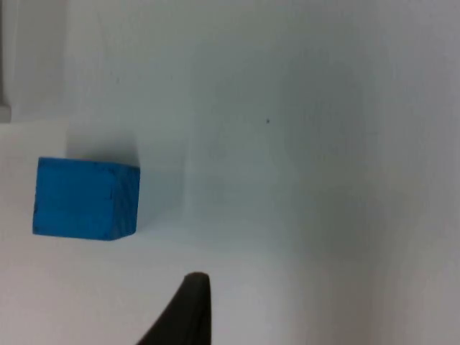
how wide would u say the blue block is Maybe 4.7 cm.
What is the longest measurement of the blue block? It measures roughly 6.6 cm.
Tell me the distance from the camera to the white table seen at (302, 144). Estimated at 30.3 cm.
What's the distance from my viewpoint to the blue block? Maybe 26.6 cm.
